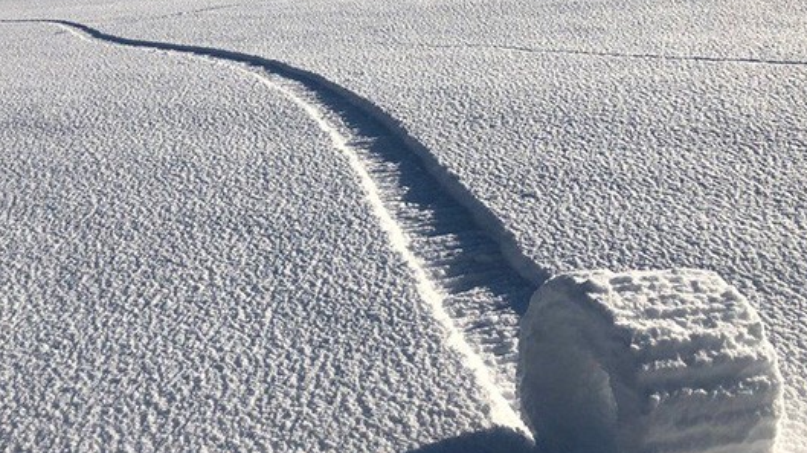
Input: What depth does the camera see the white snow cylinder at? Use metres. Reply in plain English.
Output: The white snow cylinder sits about 2.39 m away.
